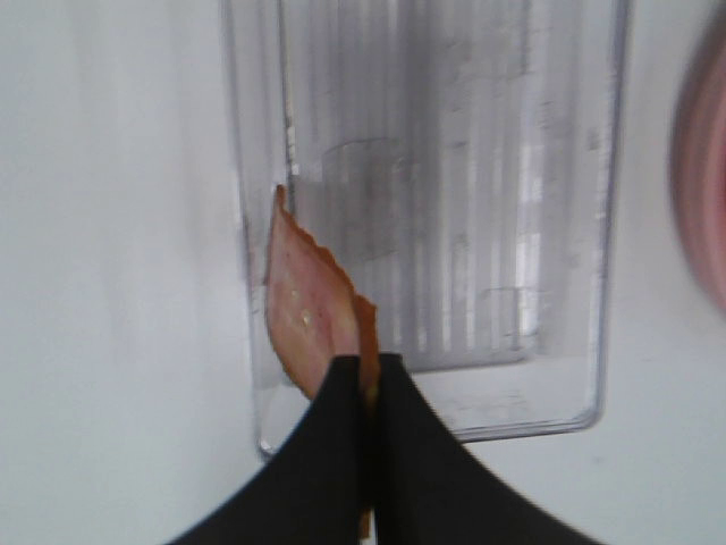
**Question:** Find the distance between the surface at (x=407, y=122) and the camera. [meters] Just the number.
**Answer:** 0.243

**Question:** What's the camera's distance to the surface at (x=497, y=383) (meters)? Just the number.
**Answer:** 0.272

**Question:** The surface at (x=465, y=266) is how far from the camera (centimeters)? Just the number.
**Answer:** 25.9

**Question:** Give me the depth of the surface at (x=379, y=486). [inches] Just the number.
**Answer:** 3.8

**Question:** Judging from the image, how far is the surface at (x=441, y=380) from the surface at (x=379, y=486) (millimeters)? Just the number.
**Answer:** 178

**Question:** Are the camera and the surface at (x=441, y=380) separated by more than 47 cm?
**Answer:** no

